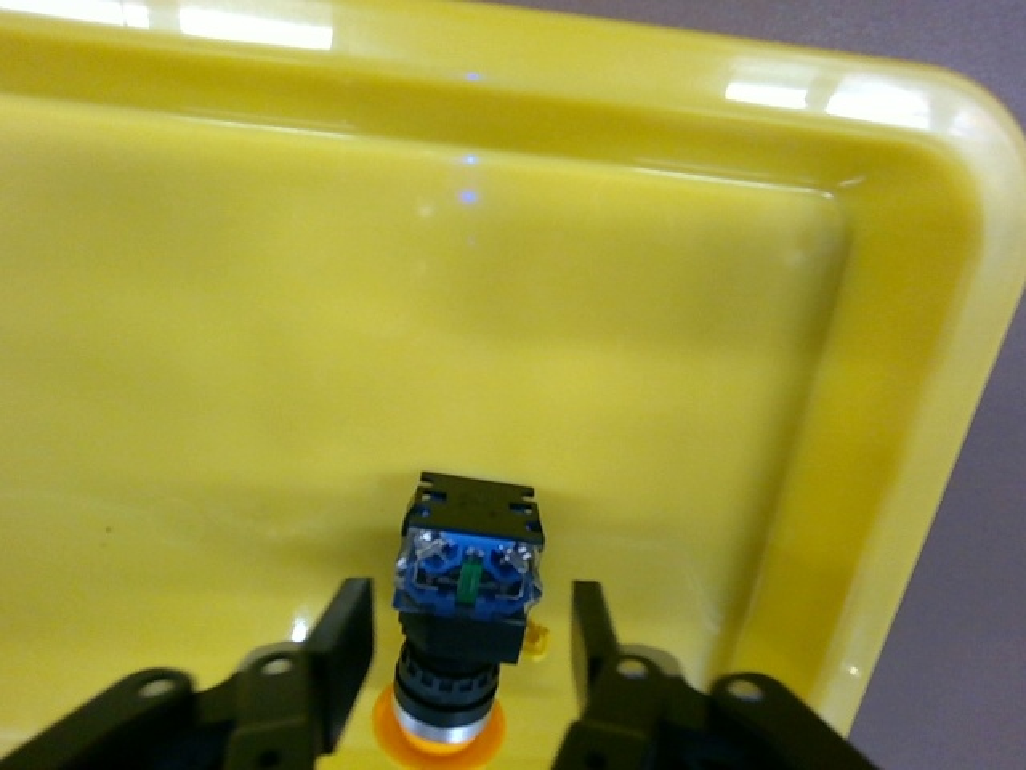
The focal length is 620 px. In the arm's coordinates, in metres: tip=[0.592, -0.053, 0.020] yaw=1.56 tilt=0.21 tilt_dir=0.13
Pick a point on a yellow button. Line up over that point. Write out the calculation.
Yellow button: pixel (464, 586)
Spot straight below the gripper: (476, 613)
Offset right in the image: about -0.002 m
Offset up in the image: about 0.014 m
Image right, in the arm's axes = (cos(yaw), sin(yaw)) = (cos(1.56), sin(1.56)) = (0.011, 1.000)
Image up, in the arm's axes = (-sin(yaw), cos(yaw)) = (-1.000, 0.011)
Move = offset right * image right + offset up * image up = -0.002 * (0.011, 1.000) + 0.014 * (-1.000, 0.011) = (-0.014, -0.002) m
New position = tip + move = (0.592, -0.053) + (-0.014, -0.002) = (0.578, -0.055) m
Length of the move = sqrt((-0.014)^2 + (-0.002)^2) = 0.014 m
Lined up before moving (within 0.02 m)? 0.014 < 0.02, so yes
